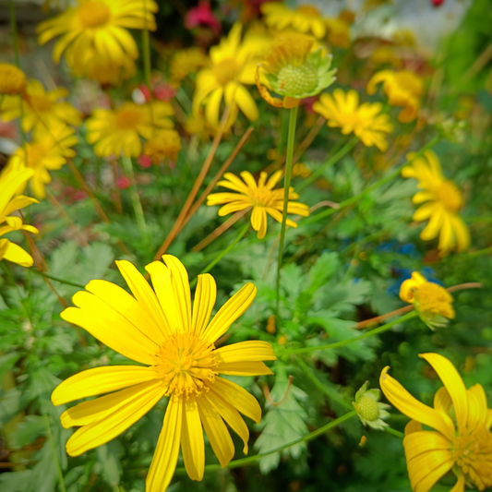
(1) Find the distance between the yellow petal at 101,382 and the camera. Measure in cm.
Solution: approximately 10.8 cm
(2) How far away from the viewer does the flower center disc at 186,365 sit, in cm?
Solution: approximately 11.7 cm
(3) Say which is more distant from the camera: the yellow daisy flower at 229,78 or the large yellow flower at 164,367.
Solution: the yellow daisy flower
